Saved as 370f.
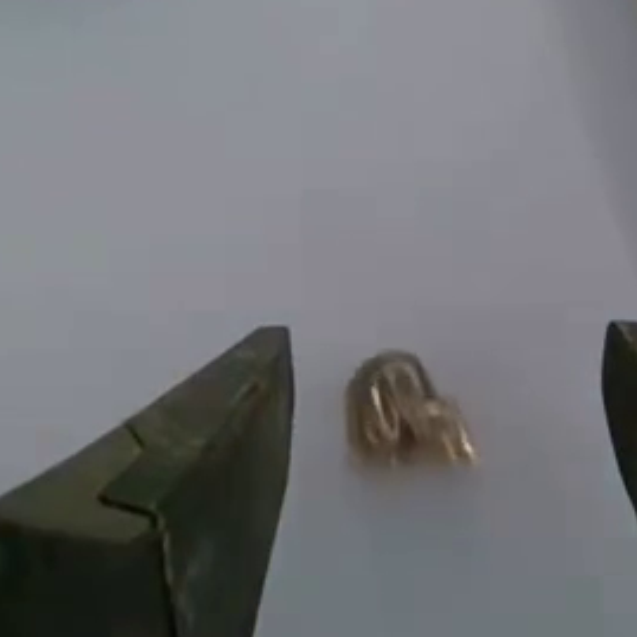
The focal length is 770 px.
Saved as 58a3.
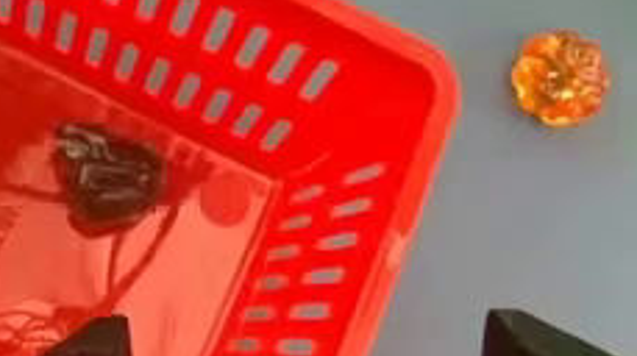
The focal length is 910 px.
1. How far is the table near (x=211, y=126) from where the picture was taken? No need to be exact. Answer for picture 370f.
Approximately 18 cm.
